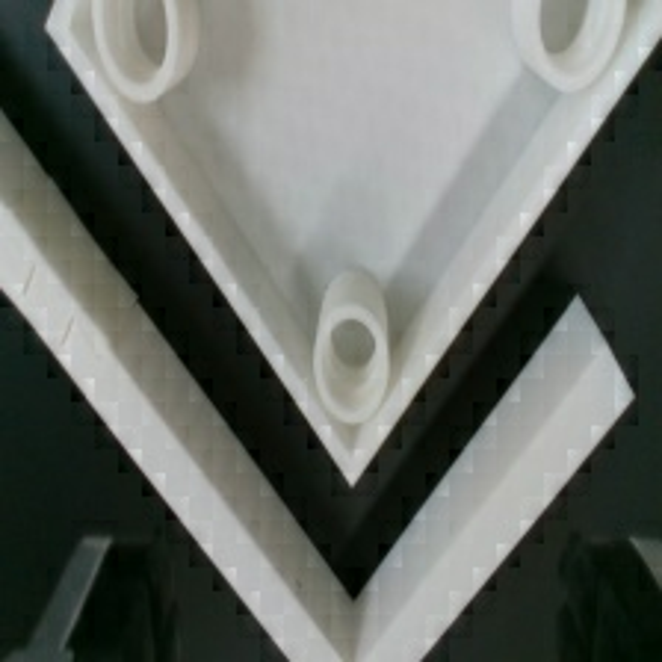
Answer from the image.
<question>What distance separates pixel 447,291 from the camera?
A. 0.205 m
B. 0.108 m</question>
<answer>A.</answer>
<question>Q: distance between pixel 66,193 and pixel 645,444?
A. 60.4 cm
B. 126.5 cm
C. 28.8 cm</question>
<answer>C.</answer>
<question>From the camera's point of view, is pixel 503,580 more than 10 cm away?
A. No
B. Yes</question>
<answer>B.</answer>
